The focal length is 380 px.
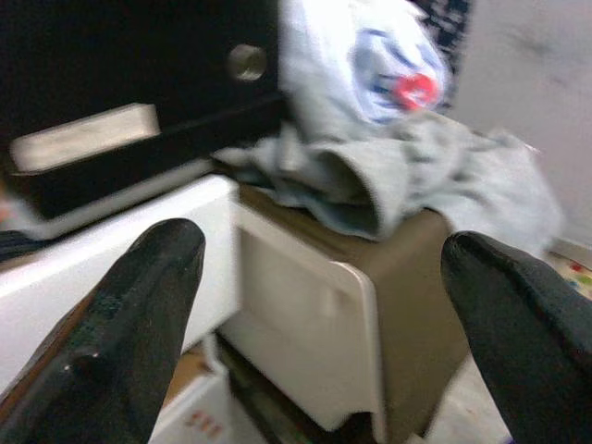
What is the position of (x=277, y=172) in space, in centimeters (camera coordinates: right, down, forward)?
(-1.9, -4.4, 33.2)

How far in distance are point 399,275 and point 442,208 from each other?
8.1 centimetres

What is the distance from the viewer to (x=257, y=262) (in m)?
0.36

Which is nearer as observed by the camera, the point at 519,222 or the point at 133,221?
the point at 133,221

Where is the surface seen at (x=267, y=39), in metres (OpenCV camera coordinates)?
(-0.024, -0.139, 0.283)

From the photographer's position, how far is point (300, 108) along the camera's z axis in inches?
13.38

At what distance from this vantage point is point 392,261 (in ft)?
0.92

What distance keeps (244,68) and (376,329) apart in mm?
218

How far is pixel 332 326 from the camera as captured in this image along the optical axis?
318 mm

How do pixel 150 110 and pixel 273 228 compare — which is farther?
pixel 273 228

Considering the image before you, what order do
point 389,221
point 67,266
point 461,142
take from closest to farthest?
point 67,266
point 389,221
point 461,142

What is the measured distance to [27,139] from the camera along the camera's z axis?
0.634ft

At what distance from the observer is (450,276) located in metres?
0.10

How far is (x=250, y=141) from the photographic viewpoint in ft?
1.02

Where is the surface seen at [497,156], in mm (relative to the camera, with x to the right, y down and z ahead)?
(215, -72, 407)

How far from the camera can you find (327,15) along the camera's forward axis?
1.251 ft

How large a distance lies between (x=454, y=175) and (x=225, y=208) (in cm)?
19.9

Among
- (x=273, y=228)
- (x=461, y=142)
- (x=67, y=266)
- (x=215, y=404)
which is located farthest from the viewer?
(x=215, y=404)

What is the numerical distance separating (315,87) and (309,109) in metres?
0.04

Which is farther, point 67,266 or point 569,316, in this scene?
point 67,266

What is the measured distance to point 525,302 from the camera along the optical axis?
68 millimetres

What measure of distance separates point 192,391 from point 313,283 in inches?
10.38

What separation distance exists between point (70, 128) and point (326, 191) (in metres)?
0.17
